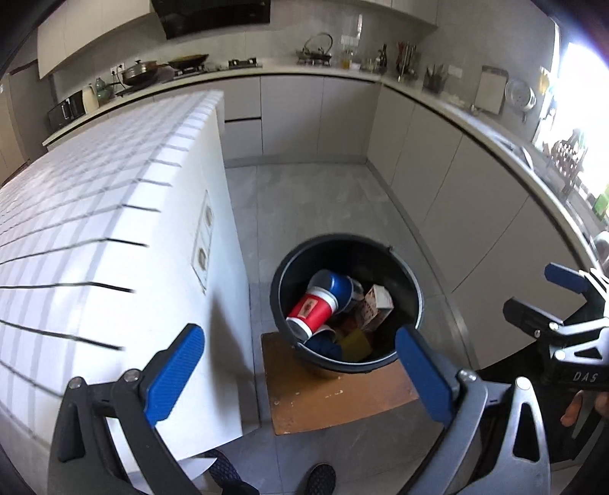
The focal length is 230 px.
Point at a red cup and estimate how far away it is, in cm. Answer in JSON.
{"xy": [318, 305], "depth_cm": 39.7}
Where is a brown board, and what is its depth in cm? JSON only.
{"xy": [305, 399], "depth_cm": 44.7}
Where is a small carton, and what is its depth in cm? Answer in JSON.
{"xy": [375, 308], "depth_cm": 41.5}
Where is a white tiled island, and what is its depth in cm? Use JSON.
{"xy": [119, 245], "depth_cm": 13.6}
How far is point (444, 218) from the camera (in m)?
1.010
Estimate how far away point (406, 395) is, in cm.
44.6
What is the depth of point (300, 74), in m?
1.205
